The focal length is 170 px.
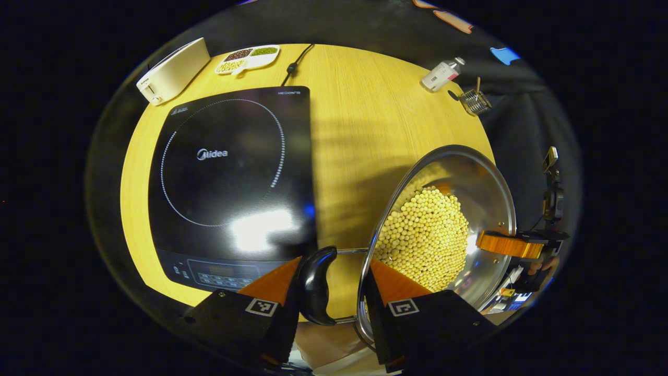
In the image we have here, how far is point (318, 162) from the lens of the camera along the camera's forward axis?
0.251 m

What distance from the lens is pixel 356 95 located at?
28.4 centimetres

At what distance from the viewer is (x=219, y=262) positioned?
0.166m

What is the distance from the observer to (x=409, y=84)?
324 millimetres

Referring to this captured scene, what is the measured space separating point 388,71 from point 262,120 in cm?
37.1

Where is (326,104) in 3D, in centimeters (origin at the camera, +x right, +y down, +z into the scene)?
(-1.6, -18.1, 26.8)

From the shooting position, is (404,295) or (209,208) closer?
(404,295)

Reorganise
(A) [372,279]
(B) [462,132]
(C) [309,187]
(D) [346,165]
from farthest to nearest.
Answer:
(B) [462,132] > (D) [346,165] > (C) [309,187] > (A) [372,279]

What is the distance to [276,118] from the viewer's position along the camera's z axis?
19.9 cm

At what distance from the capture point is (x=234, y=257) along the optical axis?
6.73 inches

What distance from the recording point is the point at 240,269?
0.173m

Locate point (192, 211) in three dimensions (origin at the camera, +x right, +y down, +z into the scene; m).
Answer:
(-0.188, 0.030, 0.159)

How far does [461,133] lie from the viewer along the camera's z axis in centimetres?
34.1

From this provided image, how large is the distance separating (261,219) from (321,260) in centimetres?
10.8

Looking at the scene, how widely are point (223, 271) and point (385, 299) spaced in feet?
0.701

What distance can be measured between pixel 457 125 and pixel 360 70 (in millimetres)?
311

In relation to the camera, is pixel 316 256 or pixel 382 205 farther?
pixel 382 205
